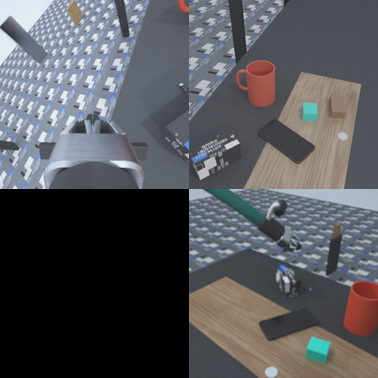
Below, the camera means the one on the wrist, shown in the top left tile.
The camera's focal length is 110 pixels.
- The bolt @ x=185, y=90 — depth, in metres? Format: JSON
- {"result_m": 0.189}
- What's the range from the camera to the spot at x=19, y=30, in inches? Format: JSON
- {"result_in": 72.3}
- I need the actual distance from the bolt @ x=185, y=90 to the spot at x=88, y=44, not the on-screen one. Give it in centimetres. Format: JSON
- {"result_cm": 192.1}
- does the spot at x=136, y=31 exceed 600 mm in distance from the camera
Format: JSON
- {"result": true}
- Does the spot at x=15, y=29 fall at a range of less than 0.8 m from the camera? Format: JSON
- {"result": false}
